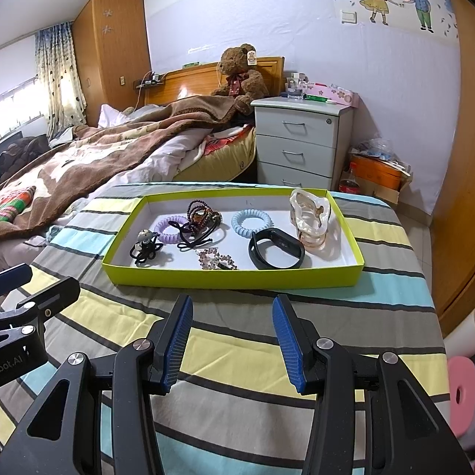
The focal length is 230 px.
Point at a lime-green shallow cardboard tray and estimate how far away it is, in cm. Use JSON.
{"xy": [344, 275], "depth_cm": 20.2}
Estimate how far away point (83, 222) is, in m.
0.355
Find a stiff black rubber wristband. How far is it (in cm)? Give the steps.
Position in the image: (282, 240)
Edge pixels: (248, 248), (304, 248)
Span in the image = 304 - 248 = 56 px
Actual span ≈ 6.2 cm
Depth = focal length · actual span / span in the image = 230 · 6.2 / 56 = 25.5 cm
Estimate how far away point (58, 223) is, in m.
0.493
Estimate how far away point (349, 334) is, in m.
0.175
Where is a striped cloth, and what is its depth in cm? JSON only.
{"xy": [233, 415], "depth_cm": 13.6}
